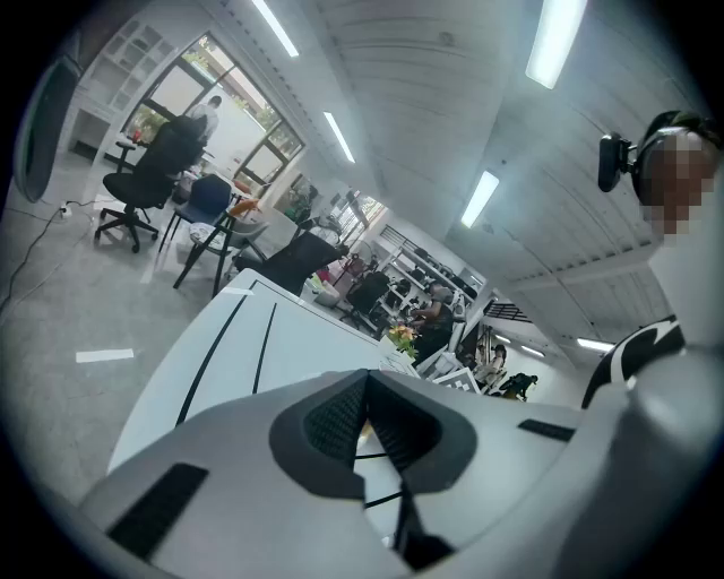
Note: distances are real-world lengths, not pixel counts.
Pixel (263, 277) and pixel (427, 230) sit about 4341 millimeters from each other.
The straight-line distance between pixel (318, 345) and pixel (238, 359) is 217 millimeters.
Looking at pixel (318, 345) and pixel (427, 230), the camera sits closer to pixel (318, 345).
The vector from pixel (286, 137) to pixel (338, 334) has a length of 4831 millimeters.
